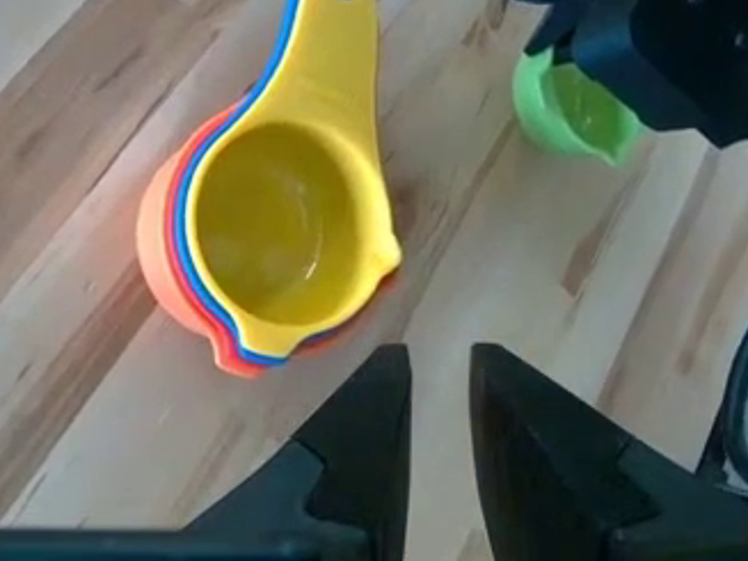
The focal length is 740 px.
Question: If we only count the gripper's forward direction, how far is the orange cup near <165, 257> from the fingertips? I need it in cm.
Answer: ~12 cm

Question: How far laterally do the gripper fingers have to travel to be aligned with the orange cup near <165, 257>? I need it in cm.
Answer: left by 8 cm

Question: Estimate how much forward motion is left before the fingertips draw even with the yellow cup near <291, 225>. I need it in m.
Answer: ~0.17 m

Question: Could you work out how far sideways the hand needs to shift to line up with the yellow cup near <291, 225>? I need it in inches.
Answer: left by 2 in

